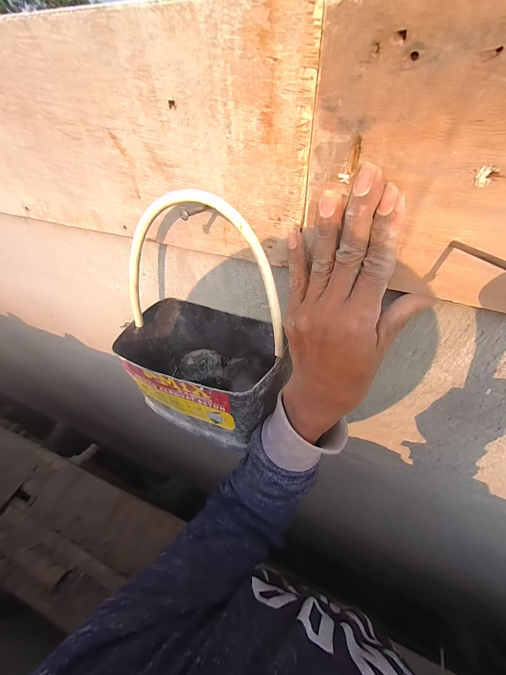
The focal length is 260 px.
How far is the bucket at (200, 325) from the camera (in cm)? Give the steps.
Opposite edges: (202, 190), (202, 436)
Real size: about 26.4 cm
Size in the image = 436 - 190 = 246 px
Distance from the camera = focal length * real size / size in the image = 260 * 26.4 / 246 = 27.9 cm
